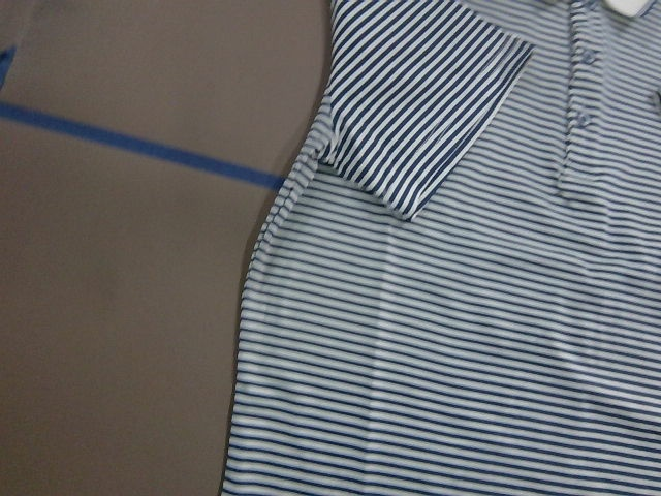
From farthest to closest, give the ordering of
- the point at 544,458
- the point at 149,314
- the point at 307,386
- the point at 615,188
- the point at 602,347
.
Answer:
the point at 615,188
the point at 602,347
the point at 544,458
the point at 307,386
the point at 149,314

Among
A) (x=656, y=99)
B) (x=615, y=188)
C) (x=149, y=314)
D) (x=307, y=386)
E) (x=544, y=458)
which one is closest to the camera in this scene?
(x=149, y=314)

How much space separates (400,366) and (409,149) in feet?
0.481

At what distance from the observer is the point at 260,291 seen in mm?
294

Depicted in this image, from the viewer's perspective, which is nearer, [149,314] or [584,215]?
[149,314]

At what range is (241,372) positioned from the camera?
0.931 feet

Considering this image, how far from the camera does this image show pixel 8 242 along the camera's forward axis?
257 mm

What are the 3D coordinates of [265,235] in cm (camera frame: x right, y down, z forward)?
(-4.0, -1.0, 29.5)

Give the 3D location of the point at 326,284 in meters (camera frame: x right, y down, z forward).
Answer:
(-0.003, 0.022, 0.307)

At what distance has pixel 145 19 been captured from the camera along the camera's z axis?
29.1 cm

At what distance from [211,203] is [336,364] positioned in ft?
0.408

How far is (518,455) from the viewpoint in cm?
31.5

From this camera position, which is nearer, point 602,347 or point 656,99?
point 602,347

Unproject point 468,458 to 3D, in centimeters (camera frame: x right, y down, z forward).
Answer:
(8.8, 13.2, 30.6)

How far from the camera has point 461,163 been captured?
13.65 inches

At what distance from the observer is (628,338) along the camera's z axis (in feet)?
1.154

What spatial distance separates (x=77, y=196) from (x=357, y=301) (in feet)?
0.578

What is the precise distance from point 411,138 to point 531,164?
0.103 meters

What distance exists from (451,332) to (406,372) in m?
0.042

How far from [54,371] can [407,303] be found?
0.210 meters

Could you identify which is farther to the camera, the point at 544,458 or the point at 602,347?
the point at 602,347

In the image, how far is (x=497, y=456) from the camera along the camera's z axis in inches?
12.24

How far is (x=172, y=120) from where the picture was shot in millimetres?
286
